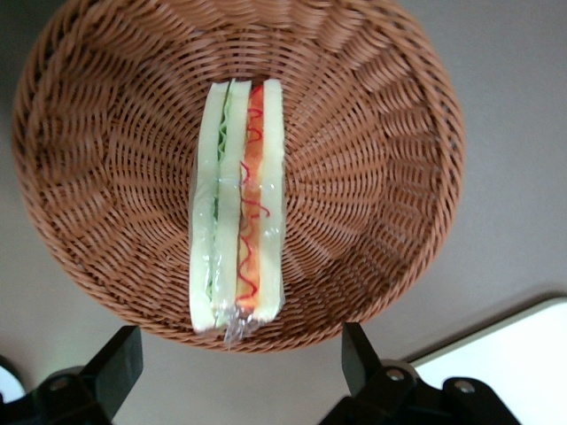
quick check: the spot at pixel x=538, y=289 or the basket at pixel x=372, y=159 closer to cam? the basket at pixel x=372, y=159
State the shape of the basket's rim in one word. Round
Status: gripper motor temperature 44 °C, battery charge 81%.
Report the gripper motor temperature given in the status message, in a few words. 44 °C
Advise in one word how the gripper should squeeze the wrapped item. Gently
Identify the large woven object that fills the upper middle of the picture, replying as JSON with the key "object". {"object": "wicker basket"}
